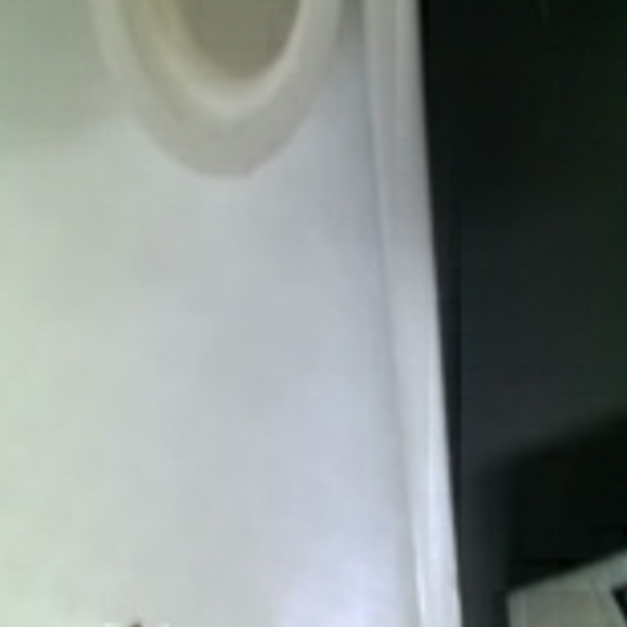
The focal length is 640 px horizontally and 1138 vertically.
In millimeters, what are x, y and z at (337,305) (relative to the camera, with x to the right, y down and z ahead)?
(5, -1, 121)

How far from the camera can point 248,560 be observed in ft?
0.427

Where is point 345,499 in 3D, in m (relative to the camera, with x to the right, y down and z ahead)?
(0.007, 0.021, 0.128)

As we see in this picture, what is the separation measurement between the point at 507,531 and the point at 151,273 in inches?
3.09

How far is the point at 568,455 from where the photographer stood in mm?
131

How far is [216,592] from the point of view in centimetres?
13.1

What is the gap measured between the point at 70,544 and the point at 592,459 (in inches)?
4.20

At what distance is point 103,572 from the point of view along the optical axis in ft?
0.426

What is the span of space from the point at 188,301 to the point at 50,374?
0.026 metres

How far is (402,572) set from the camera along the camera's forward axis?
0.432 feet

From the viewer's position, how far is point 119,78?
11.4cm

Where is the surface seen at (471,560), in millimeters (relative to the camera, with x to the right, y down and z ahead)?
(34, 30, 134)

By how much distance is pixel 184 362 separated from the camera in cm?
12.3

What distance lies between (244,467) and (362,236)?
3.5 cm

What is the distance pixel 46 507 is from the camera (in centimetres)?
12.7

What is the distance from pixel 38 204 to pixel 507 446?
93mm

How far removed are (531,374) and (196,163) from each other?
0.070m

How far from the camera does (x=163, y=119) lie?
11.6 centimetres
